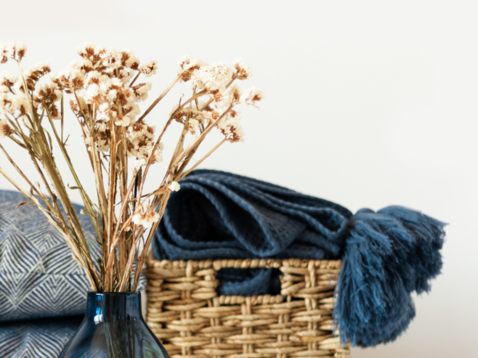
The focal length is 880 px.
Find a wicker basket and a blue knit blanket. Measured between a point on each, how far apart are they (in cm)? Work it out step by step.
Wicker basket: at (253, 343), depth ≈ 113.5 cm
Blue knit blanket: at (306, 234), depth ≈ 113.0 cm
Difference in the image plane ≈ 15.6 cm
Depth difference = 113.5 - 113.0 = 0.5 cm
Total distance = √(difference in the image plane² + depth difference²) = √(15.6² + 0.5²) = 15.6 cm
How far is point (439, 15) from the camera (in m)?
1.522
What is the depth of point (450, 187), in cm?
152.5
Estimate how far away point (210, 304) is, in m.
1.132
